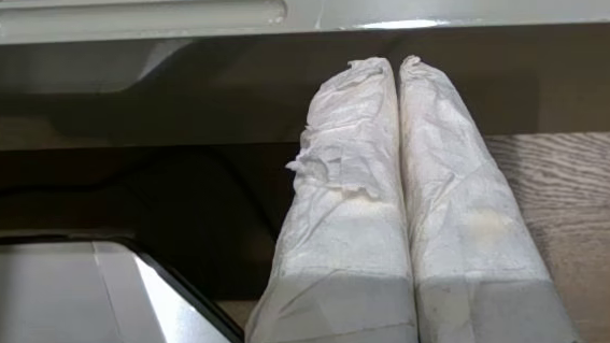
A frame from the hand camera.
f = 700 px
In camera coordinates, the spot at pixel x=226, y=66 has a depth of 11.7 in.
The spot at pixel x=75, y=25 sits 10.7 in from the camera.
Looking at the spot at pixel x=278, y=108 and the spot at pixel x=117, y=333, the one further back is the spot at pixel x=117, y=333.
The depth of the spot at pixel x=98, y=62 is 11.6 in.
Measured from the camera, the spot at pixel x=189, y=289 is 24.1 in away.
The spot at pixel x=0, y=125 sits 15.5 in from the camera.
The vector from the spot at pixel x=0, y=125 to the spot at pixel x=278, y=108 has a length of 6.3 in.
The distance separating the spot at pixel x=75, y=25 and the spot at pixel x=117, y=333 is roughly 15.0 in.
